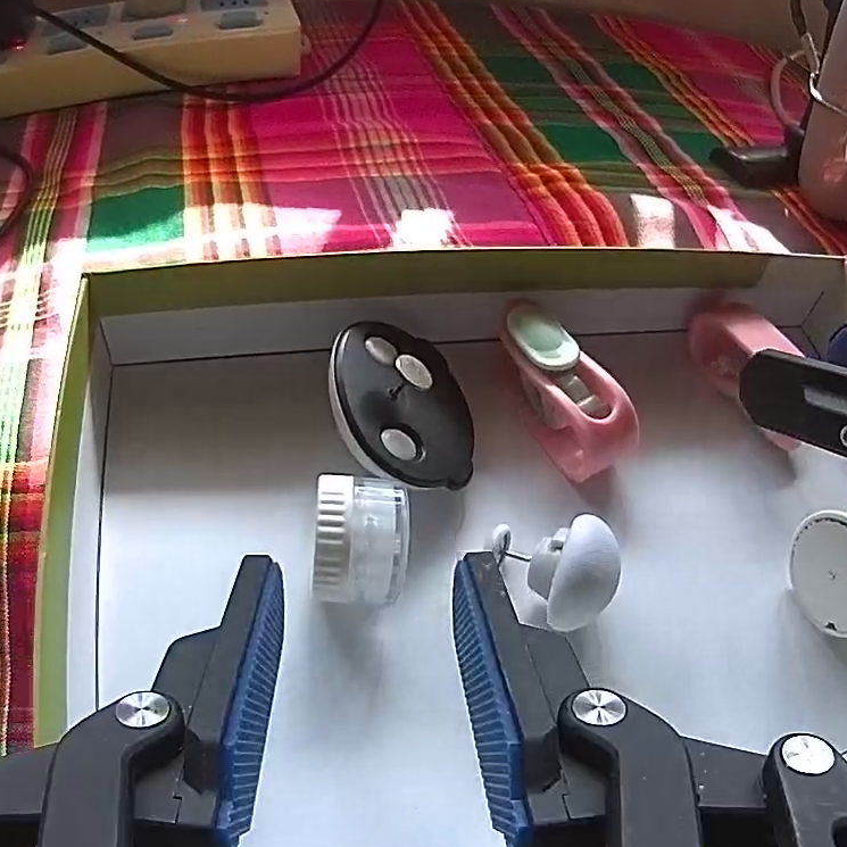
- Claim one: the white knob sits left of the white lid. Claim two: the white knob sits right of the white lid. Which claim is false, the first claim or the second claim?
Options: the second claim | the first claim
- the first claim
- If the white knob tows the black disc behind it, which way is the pair heading in the image, right or left?
Options: left | right
- right
- To set a cup at the far right of the pair in the image, next to which object should it go, the power strip or the white lid?
Options: the white lid | the power strip
- the white lid
- Suppose the image is cut down the middle and the two halves trade places. Would the power strip then sit in the right-hand half?
Options: yes | no
- yes
